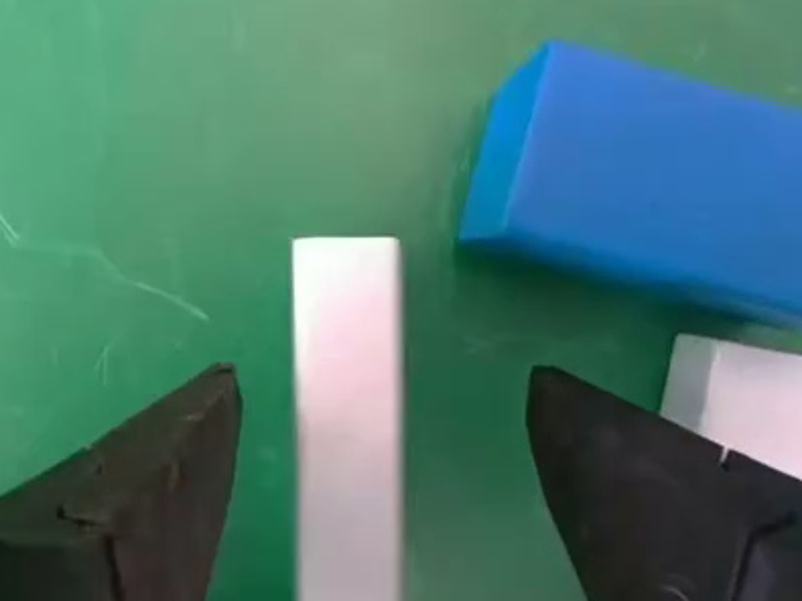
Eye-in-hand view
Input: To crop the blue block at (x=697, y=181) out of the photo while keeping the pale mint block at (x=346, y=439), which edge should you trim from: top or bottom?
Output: top
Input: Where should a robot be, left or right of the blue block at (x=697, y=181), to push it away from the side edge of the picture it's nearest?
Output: right
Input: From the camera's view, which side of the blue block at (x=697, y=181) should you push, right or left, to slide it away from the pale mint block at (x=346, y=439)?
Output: left
